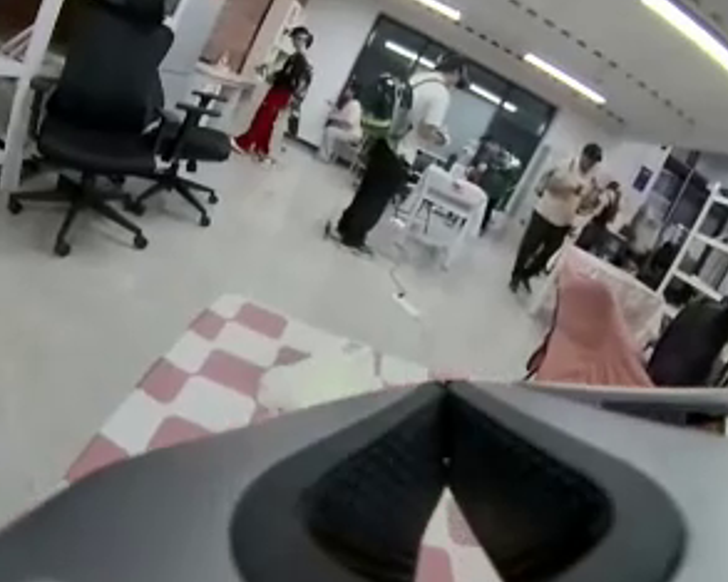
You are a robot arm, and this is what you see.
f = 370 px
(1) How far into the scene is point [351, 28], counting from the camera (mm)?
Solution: 4428 millimeters
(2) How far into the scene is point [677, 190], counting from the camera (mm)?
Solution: 4008 millimeters
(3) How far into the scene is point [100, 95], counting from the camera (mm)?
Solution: 1473 millimeters
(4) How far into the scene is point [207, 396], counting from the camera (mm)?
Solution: 483 millimeters
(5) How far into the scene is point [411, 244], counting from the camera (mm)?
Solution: 3633 millimeters
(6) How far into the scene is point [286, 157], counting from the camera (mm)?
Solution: 4529 millimeters
